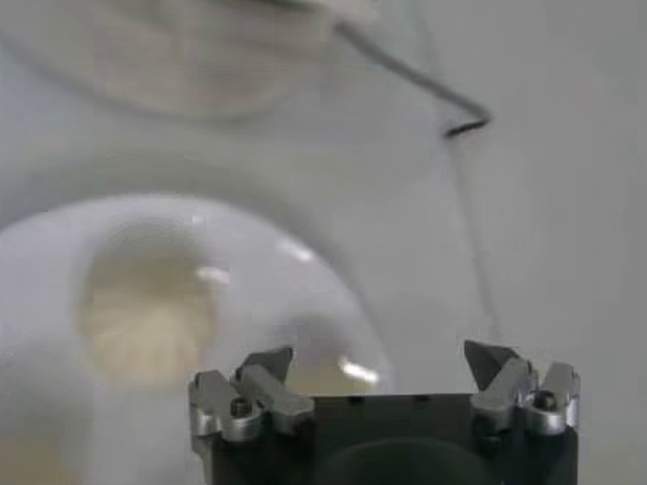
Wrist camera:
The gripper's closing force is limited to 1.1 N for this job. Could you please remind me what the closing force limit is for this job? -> It is 1.1 N.
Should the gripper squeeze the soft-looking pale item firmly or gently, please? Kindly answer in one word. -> Gently
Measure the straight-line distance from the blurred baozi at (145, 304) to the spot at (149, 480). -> Taking depth into account, the blurred baozi at (145, 304) and the spot at (149, 480) are 10.7 cm apart.
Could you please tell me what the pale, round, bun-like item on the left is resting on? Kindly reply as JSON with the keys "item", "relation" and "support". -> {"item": "pale round bun-like item", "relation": "on", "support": "white plate"}
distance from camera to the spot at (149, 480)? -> The spot at (149, 480) sits 28.5 cm from the camera.
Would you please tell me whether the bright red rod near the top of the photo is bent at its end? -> The bent rod is dark, not red.
